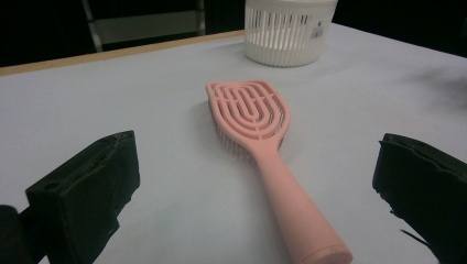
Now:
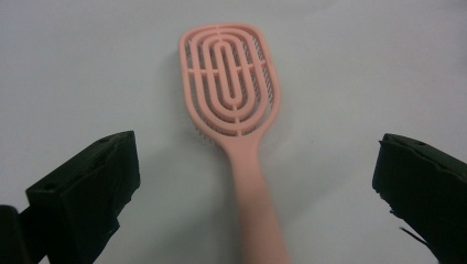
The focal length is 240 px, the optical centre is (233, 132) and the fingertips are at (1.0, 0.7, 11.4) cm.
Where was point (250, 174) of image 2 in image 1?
[275, 162]
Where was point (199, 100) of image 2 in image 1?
[226, 115]
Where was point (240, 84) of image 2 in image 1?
[256, 107]
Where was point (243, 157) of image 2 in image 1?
[267, 153]
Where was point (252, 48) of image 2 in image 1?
[262, 89]
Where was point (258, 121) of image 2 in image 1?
[274, 130]
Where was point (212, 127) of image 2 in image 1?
[237, 132]
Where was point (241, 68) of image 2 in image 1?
[256, 99]
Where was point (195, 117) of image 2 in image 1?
[224, 124]
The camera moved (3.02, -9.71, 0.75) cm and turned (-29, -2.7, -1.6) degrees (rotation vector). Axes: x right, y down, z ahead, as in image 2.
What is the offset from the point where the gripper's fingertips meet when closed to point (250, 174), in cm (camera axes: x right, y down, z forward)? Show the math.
In image 1: (275, 162)
Lens distortion: small
Without the rotation = (275, 162) rotated by (29, 2.7, 1.6) degrees = (291, 37)
Disparity in y = 37 − 174 = -137 px
Pixels from centre = 37 − 132 = -95 px
Depth = (focal length × move down − pixels from centre × move ahead) ÷ disparity = (240 × (-9.71) − (-95) × 0.75) ÷ (-137) = (-2330.4 − (-71.25)) ÷ (-137) = -2259.15 ÷ (-137) = 16.5 cm
Right of the camera = (x − centre x) × depth ÷ focal length = (250 − 233) × 16.5 ÷ 240 = 1.2 cm
Down from the camera = (y − centre y) × depth ÷ focal length = (174 − 132) × 16.5 ÷ 240 = 2.9 cm
Offset = (right, down, depth) − fingertips = (1.2, 2.9, 16.5) − (1.0, 0.7, 11.4) = (0.2, 2.2, 5.1) cm
Is that point where the fingertips would close? no
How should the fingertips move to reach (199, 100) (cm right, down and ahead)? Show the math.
In image 1: (226, 115)
Lens distortion: small
Without the rotation = (226, 115) rotated by (29, 2.7, 1.6) degrees = (240, -24)
Disparity in y = -24 − 100 = -124 px
Pixels from centre = -24 − 132 = -156 px
Depth = (focal length × move down − pixels from centre × move ahead) ÷ disparity = (240 × (-9.71) − (-156) × 0.75) ÷ (-124) = (-2330.4 − (-117)) ÷ (-124) = -2213.4 ÷ (-124) = 17.9 cm
Right of the camera = (x − centre x) × depth ÷ focal length = (199 − 233) × 17.9 ÷ 240 = -2.5 cm
Down from the camera = (y − centre y) × depth ÷ focal length = (100 − 132) × 17.9 ÷ 240 = -2.4 cm
Offset = (right, down, depth) − fingertips = (-2.5, -2.4, 17.9) − (1.0, 0.7, 11.4) = (-3.5, -3.1, 6.5) cm
Is that point where the fingertips would close? no
